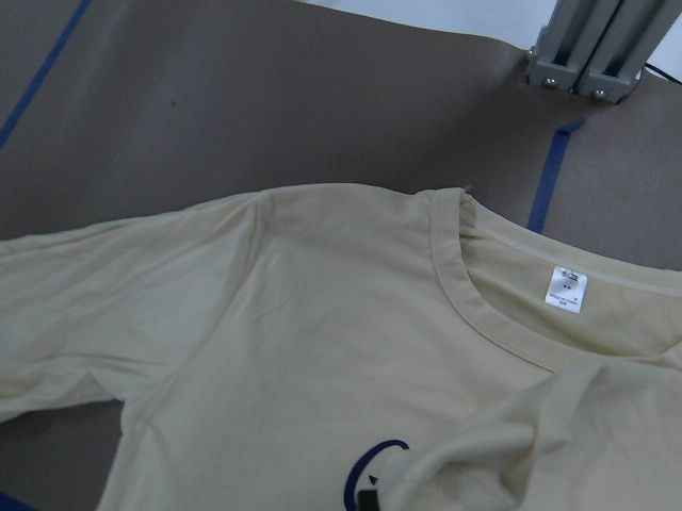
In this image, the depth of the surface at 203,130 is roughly 36.2 centimetres.
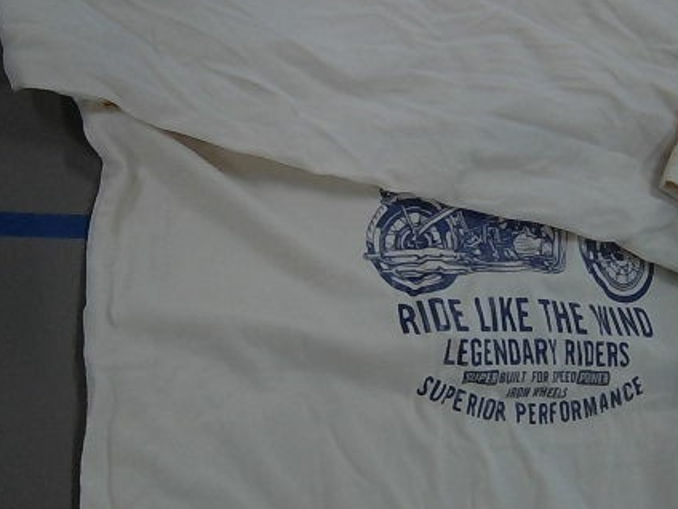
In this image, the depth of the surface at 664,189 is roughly 43.0 centimetres.
